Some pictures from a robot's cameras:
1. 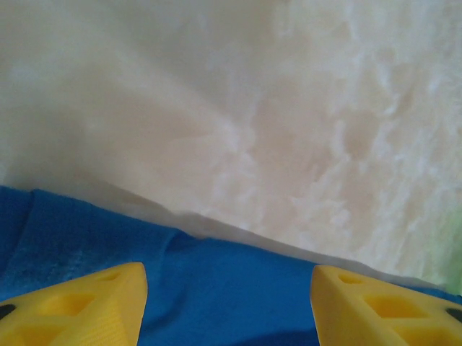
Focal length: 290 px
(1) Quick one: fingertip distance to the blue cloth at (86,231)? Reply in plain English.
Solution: Distance is 5.4 centimetres.
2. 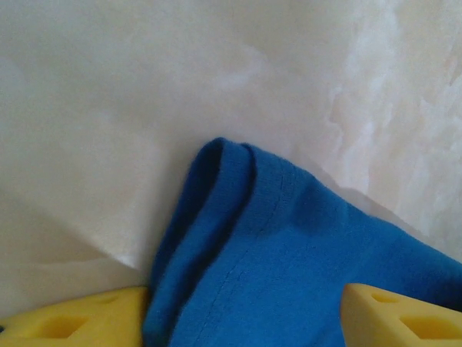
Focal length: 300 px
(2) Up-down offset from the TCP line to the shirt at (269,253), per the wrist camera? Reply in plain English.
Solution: Looks like 0.3 centimetres up.
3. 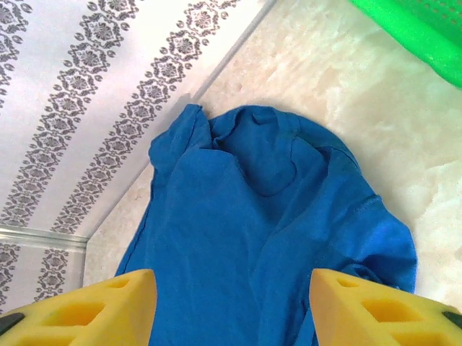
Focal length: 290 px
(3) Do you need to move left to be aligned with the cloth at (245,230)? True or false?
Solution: false
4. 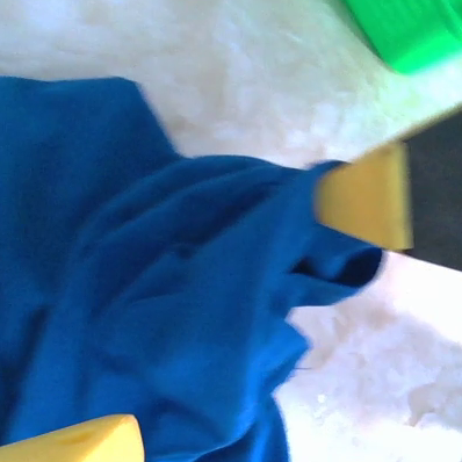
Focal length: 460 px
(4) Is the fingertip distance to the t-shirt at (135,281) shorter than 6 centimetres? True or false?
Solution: false
